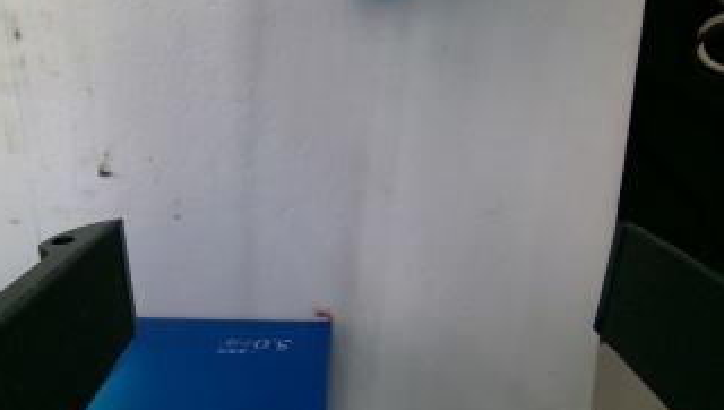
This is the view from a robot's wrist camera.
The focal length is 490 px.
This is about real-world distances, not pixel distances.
Q: How far is point 446,377 from point 356,80?
A: about 6.4in
Q: What is the distance between the camera and point 446,377?
A: about 10.6in
Q: Point 700,191 is it farther from camera than point 179,404? Answer yes or no.
A: yes
Q: What is the true 3D distance from point 666,395 to point 354,150?
A: about 7.0in
Q: Under 4in from the camera, point 139,272? Answer yes or no.
A: no
Q: Less than 6in between the lens and point 354,150? Answer yes or no.
A: no
